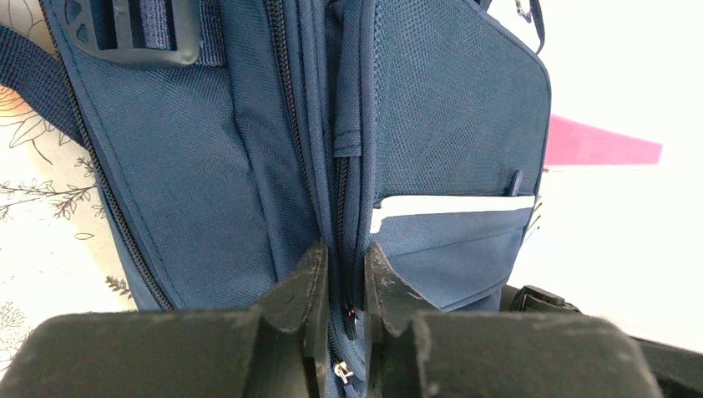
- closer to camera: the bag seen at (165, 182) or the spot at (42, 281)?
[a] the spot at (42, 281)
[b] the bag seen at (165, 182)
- [b] the bag seen at (165, 182)
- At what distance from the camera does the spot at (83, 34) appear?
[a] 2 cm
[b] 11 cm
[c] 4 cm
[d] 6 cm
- [b] 11 cm
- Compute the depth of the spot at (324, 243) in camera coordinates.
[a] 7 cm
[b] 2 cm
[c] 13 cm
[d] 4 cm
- [c] 13 cm
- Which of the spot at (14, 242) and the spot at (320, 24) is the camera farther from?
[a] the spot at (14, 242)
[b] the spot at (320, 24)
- [a] the spot at (14, 242)
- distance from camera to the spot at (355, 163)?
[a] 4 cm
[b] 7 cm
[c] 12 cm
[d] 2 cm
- [c] 12 cm
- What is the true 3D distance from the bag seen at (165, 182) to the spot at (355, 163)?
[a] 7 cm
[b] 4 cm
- [a] 7 cm
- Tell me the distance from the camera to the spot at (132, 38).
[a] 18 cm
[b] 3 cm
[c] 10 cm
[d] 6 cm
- [c] 10 cm
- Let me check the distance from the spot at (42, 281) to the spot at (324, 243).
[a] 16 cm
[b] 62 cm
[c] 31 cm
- [a] 16 cm
